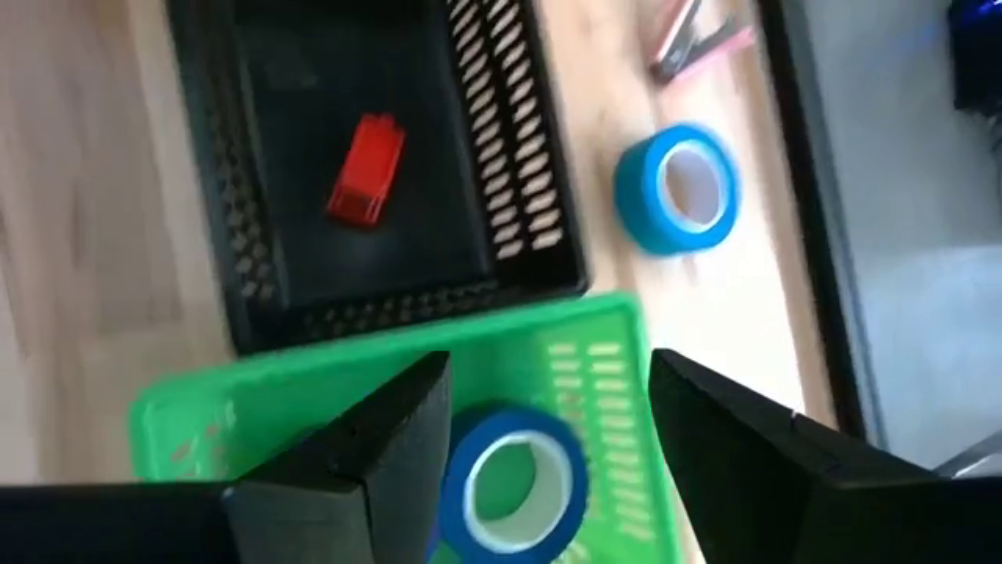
(1) What's the physical length of the red stapler located at (x=365, y=169)? Roughly is fine.
Solution: close to 43 mm
(2) Please tell me the depth of the green bin located at (x=205, y=415) as seen from the camera. Roughly is fine.
Solution: Roughly 152 mm.
(3) How wide is the red stapler located at (x=365, y=169) where the fingers would close on it? Roughly is fine.
Solution: Close to 17 mm.
(4) Depth of the blue tape roll located at (x=509, y=480) from the viewer? Roughly is fine.
Solution: It's roughly 211 mm from the lens.
